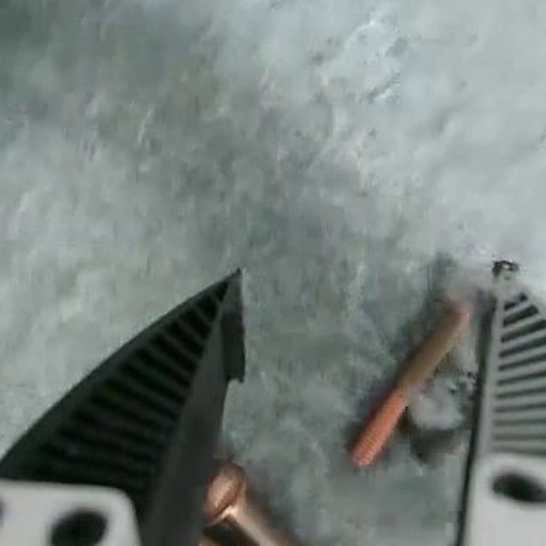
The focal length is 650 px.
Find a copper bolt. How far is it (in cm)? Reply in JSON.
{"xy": [381, 426], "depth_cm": 21.9}
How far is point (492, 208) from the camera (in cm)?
25.0
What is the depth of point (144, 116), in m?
0.214
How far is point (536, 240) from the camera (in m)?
0.254
